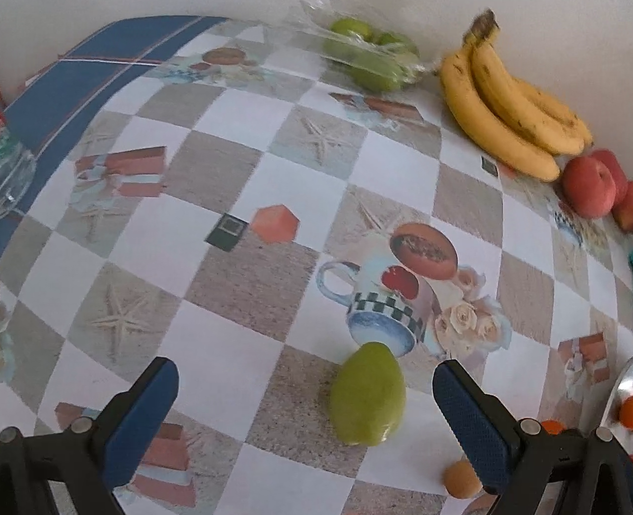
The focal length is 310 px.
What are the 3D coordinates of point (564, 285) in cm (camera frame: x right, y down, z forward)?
(22.7, 2.3, 21.3)

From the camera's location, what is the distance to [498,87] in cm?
22.4

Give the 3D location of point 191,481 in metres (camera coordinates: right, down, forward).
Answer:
(-0.068, 0.123, 0.126)

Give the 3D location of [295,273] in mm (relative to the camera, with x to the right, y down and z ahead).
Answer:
(-13, 10, 187)

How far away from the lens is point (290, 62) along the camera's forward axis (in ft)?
0.949

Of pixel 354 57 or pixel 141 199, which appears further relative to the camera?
pixel 354 57

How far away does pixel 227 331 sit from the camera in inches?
6.59

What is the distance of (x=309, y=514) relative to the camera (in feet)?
0.417

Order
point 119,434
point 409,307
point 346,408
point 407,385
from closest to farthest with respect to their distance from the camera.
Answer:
1. point 119,434
2. point 346,408
3. point 407,385
4. point 409,307

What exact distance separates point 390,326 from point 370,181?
4.23 inches

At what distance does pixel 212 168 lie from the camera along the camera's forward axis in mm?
210

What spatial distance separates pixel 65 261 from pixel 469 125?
1.195ft

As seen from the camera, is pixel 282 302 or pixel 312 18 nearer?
pixel 282 302

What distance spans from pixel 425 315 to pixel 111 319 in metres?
0.199

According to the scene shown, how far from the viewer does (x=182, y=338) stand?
0.161m

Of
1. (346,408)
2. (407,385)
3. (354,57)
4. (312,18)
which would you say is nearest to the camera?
(346,408)

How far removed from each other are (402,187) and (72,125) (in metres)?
0.327

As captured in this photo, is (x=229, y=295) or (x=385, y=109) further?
(x=385, y=109)

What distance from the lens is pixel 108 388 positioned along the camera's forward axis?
14.0 cm

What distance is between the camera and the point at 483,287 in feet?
0.658

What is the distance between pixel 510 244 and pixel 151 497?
0.311m

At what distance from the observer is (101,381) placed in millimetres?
141

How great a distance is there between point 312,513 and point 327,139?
0.850 ft
